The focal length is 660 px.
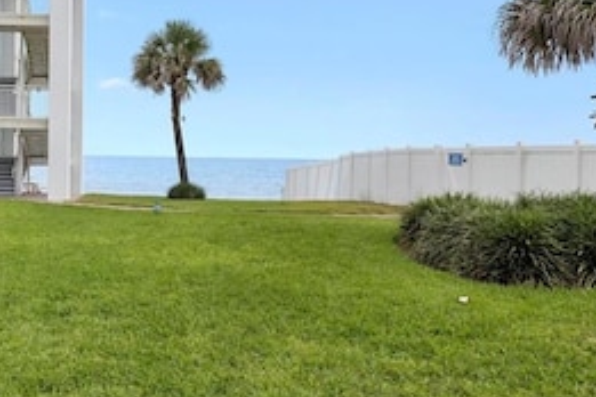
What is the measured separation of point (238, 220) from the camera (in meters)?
15.5

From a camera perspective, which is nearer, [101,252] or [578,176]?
[101,252]

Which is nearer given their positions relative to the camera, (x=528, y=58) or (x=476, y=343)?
(x=476, y=343)

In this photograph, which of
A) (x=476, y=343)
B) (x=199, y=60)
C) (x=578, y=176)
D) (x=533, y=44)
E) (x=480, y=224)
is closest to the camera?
(x=476, y=343)

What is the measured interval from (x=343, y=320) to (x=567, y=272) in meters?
3.69

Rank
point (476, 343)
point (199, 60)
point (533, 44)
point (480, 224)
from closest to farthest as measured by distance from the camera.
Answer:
1. point (476, 343)
2. point (480, 224)
3. point (533, 44)
4. point (199, 60)

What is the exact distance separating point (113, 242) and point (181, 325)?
207 inches

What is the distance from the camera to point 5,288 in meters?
6.80

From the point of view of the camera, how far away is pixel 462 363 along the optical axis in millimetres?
5297

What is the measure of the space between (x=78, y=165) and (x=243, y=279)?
691 inches

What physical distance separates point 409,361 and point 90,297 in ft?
10.8

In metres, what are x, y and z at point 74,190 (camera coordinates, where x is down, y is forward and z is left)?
(-0.29, 23.72, 8.44)

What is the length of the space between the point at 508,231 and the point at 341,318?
11.2 ft

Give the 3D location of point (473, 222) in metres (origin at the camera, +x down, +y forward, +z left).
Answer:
(0.30, 9.66, -2.27)

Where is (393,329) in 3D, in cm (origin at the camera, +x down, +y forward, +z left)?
(113, 612, -77)

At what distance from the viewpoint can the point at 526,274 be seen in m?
8.83

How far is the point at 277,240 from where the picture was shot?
11738 millimetres

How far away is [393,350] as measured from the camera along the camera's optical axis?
5558mm

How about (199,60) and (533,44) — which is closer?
(533,44)

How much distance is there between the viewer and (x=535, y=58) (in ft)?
36.8

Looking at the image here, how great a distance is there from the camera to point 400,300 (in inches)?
289

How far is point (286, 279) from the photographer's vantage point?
26.7 feet

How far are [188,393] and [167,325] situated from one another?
1659mm
